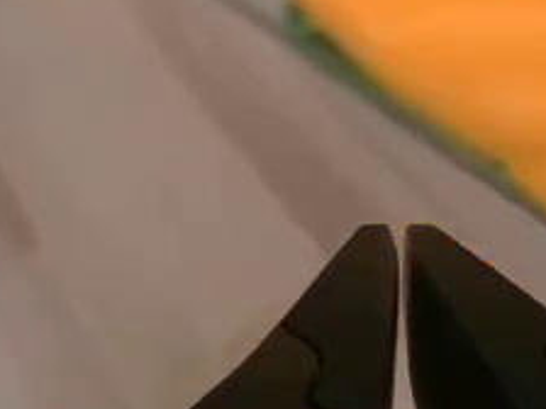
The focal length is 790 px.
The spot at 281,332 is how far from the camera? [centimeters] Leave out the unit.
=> 7.5
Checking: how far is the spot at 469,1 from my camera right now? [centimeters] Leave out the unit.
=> 28.2
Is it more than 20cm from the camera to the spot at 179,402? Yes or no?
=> Yes.
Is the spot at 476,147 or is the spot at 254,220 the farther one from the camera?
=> spot at 254,220
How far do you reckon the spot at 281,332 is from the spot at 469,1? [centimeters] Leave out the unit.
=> 23.6
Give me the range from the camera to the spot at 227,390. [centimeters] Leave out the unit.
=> 6.6
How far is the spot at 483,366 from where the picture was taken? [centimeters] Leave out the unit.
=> 6.9
